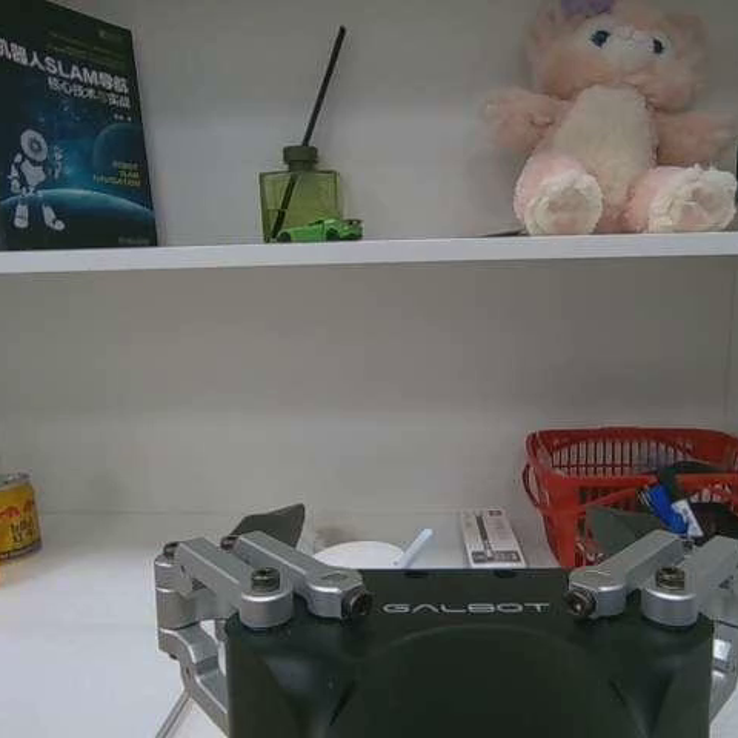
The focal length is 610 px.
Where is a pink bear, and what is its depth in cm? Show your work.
Location: (614, 142)
Edges: (489, 119), (705, 114)
Span in the image = √((705 − 489)² + (119 − 114)²) = 216 px
Actual span ≈ 21.6 cm
Depth = focal length × actual span / span in the image = 610 × 21.6 / 216 = 61.0 cm
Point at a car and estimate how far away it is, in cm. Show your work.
Location: (332, 229)
Edges: (278, 233), (361, 228)
Span in the image = √((361 − 278)² + (233 − 228)²) = 83 px
Actual span ≈ 7.4 cm
Depth = focal length × actual span / span in the image = 610 × 7.4 / 83 = 54.4 cm
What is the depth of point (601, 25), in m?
0.606
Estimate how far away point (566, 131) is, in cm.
60.4
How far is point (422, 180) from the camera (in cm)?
72.5
